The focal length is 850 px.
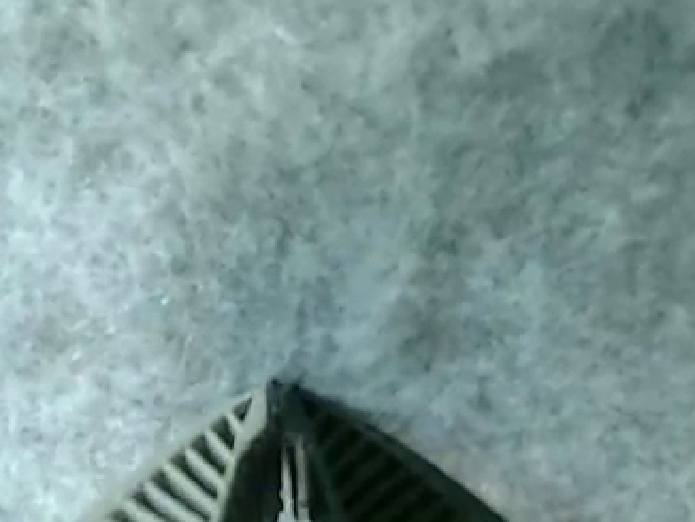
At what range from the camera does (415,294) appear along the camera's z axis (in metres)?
0.139

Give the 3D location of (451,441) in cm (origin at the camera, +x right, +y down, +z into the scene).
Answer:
(1.7, 2.9, 13.6)

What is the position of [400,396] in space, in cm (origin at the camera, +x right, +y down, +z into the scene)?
(0.8, 2.2, 13.4)

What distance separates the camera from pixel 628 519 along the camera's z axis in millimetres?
138

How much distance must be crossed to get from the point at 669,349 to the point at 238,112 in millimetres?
76

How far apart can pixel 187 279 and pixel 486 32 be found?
0.198ft

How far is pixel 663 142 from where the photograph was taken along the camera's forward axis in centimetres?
12.1

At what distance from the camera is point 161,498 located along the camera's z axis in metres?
0.114

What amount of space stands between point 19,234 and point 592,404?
0.098 m

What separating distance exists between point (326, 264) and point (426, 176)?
2.2 centimetres

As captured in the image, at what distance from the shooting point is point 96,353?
135mm

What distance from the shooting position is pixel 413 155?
0.454 ft

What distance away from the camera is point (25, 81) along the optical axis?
0.138 metres

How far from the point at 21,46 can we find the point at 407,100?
2.41 inches

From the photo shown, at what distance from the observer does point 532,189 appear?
0.139 meters

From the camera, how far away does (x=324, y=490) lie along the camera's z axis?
0.397ft

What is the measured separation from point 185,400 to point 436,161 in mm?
56

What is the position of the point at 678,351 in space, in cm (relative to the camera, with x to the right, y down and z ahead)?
(5.0, 1.4, 12.8)
